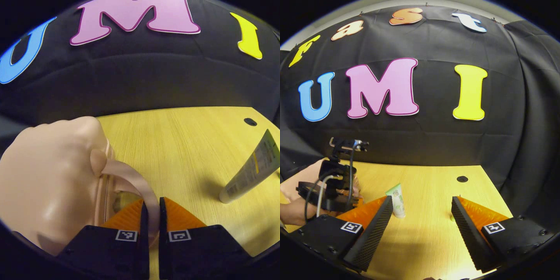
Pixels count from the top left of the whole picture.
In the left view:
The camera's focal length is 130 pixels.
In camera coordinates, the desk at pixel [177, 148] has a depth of 10.7 inches.
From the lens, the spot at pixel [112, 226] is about 3.0 inches away.
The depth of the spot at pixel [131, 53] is 10.7 inches.
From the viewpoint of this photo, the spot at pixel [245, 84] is 11.8 inches away.
